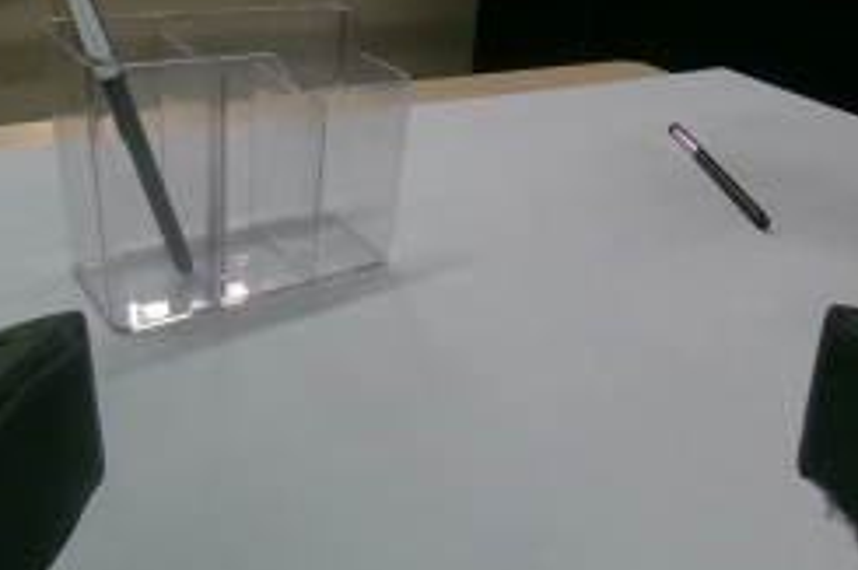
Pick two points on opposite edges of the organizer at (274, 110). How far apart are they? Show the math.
Actual size ≈ 12.9 cm
Edge pixels: (65, 176), (400, 158)
Size in the image = √((400 - 65)² + (176 - 158)²) = 335 px
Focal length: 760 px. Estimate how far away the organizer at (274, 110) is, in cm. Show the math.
Distance from the camera = focal length × actual size / size in the image = 760 × 12.9 / 335 = 29.3 cm
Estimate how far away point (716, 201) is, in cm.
44.6
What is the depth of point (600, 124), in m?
0.54
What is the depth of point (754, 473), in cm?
25.4
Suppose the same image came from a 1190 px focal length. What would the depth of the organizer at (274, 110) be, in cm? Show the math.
Distance from the camera = focal length × actual size / size in the image = 1190 × 12.9 / 335 = 45.8 cm
